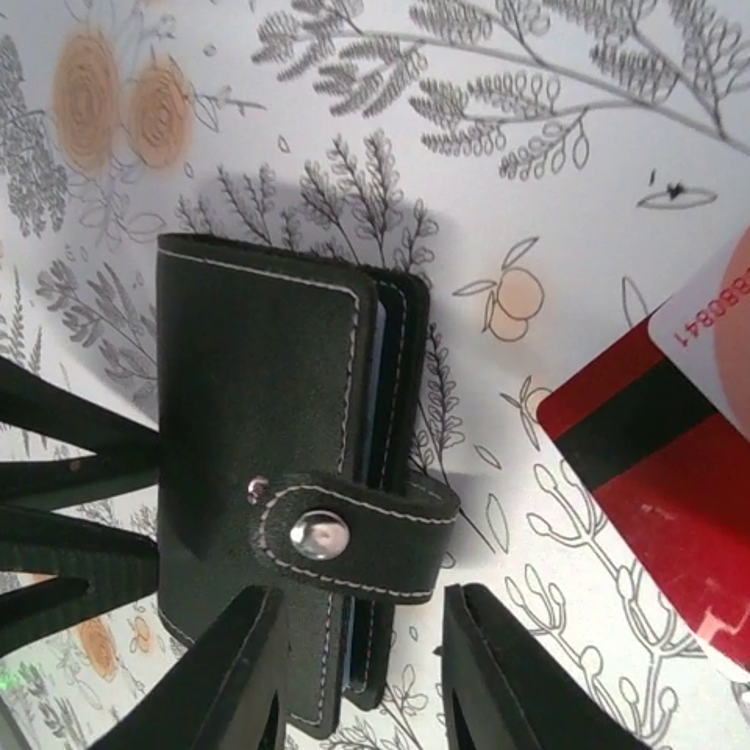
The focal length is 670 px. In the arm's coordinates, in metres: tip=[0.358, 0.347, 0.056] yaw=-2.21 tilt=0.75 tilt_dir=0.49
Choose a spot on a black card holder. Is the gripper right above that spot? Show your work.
Black card holder: at (282, 449)
Going straight down, the gripper lands at: (523, 534)
Error right in the picture ≈ -0.047 m
Error up in the picture ≈ 0.013 m
Picture right, in the arm's axes = (cos(yaw), sin(yaw)) = (cos(-2.21), sin(-2.21)) = (-0.597, -0.803)
Picture up, in the arm's axes = (-sin(yaw), cos(yaw)) = (0.803, -0.597)
Move = error right × picture right + error up × picture up = -0.047 × (-0.597, -0.803) + 0.013 × (0.803, -0.597) = (0.038, 0.030) m
Goal = tip + move = (0.358, 0.347) + (0.038, 0.030) = (0.396, 0.377) m
Distance to move = √(0.038² + 0.030²) = 0.048 m
Lined up (within 0.02 m)? 0.048 ≥ 0.02, so no
